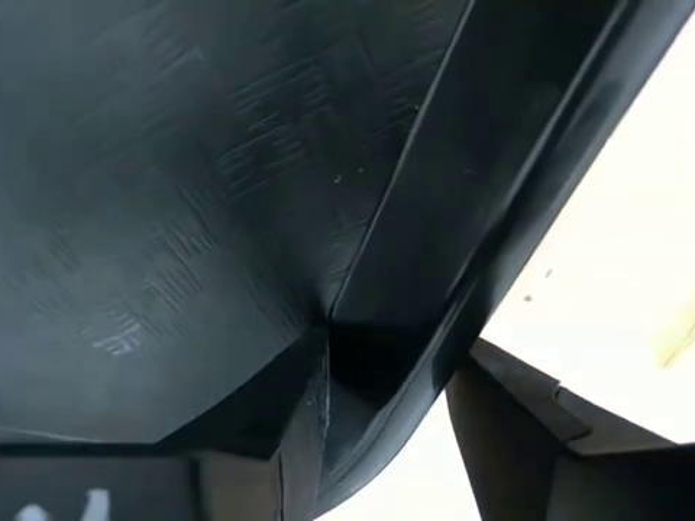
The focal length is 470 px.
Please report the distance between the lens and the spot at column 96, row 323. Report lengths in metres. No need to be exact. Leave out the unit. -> 0.11
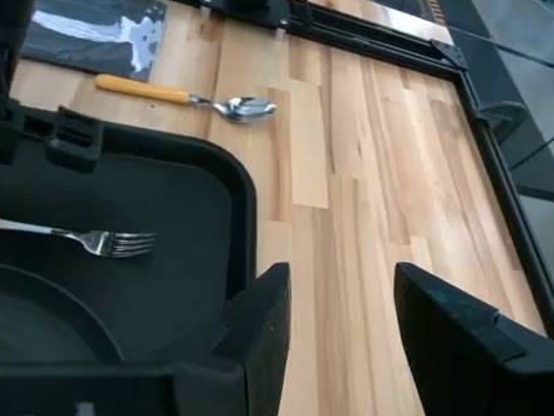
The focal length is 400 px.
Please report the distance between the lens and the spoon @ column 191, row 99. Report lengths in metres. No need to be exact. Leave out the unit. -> 0.48
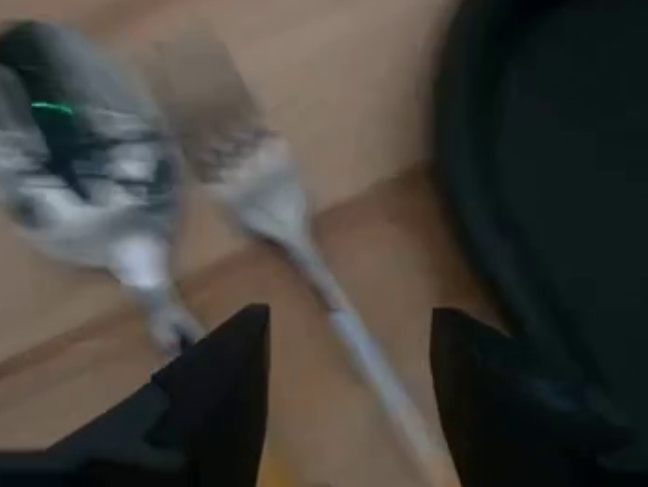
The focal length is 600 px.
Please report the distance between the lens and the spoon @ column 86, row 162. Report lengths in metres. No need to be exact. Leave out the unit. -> 0.13
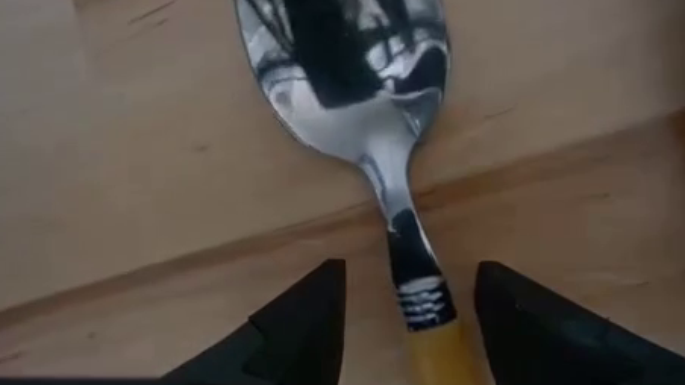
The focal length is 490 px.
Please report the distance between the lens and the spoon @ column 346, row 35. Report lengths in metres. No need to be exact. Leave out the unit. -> 0.10
